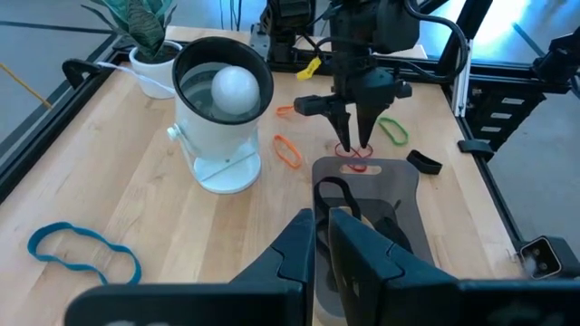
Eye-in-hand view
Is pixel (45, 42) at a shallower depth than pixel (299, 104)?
no
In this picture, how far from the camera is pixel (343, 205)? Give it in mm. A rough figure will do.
424
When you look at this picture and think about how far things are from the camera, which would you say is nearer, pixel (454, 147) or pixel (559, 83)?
pixel (454, 147)
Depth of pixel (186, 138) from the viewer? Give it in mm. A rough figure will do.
347
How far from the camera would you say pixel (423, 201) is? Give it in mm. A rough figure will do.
446
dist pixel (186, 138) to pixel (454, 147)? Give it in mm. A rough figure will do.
458
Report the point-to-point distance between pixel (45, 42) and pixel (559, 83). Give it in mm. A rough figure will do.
3282
